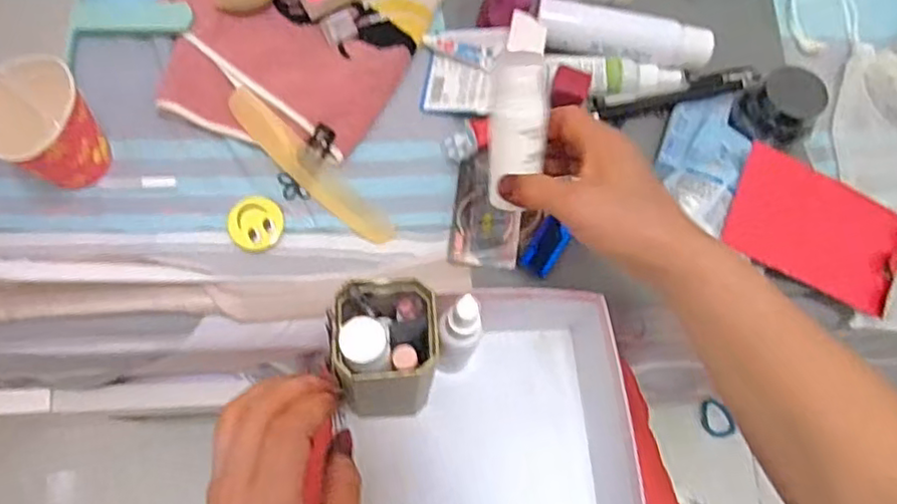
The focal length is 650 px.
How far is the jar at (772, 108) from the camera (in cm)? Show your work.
Edge pixels: (799, 66), (751, 141)
Physical size: about 7.2 cm
Size in the image = sqrt((799 - 751)^2 + (141 - 66)^2) = 89 px
Distance = focal length * physical size / size in the image = 650 * 7.2 / 89 = 52.6 cm
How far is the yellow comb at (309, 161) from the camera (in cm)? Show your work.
Edge pixels: (230, 94), (385, 243)
Physical size: about 17.0 cm
Size in the image = sqrt((385 - 230)^2 + (243 - 94)^2) = 215 px
Distance = focal length * physical size / size in the image = 650 * 17.0 / 215 = 51.4 cm
